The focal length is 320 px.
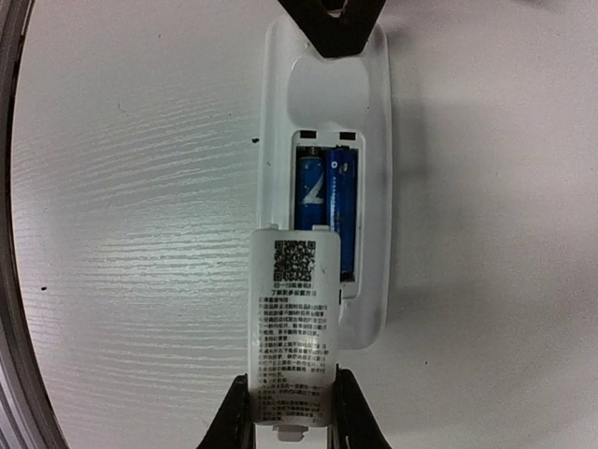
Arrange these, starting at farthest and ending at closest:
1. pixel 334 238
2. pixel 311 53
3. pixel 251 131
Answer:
pixel 251 131
pixel 311 53
pixel 334 238

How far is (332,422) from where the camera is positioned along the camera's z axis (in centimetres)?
7.9

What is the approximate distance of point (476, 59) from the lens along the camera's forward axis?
0.12 metres

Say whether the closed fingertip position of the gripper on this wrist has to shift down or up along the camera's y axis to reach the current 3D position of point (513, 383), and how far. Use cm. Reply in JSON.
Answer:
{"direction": "down", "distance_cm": 3.0}

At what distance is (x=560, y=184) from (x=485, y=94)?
6.0 cm

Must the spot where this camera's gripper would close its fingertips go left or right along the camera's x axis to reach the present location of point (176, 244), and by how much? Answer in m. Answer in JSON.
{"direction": "left", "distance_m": 0.049}

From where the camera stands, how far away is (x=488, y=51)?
0.12m

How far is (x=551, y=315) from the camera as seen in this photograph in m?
0.12

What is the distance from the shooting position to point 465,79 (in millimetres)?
121

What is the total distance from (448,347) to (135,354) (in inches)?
5.77

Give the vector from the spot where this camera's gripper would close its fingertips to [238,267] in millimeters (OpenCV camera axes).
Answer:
(-21, -35, 36)

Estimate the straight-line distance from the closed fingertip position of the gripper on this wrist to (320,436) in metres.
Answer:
0.06

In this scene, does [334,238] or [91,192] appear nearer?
[334,238]

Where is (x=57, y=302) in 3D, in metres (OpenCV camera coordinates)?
(-0.124, 0.041, 0.135)

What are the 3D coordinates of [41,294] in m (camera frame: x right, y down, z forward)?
(-0.137, 0.038, 0.136)

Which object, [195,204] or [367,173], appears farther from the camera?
[195,204]

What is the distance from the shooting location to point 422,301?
0.13 metres

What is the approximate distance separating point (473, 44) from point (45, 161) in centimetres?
22.3

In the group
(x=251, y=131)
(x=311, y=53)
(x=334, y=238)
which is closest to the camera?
(x=334, y=238)

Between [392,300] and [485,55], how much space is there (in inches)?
4.86

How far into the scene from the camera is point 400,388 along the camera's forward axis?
0.13m

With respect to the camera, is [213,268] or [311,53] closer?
[311,53]

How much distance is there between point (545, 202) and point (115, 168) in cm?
20.3

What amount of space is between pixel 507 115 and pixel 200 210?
14.6cm

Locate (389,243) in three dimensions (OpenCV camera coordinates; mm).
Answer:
(39, 7, 126)

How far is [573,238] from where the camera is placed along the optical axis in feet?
0.40

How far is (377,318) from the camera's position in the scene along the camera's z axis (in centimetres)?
12.7
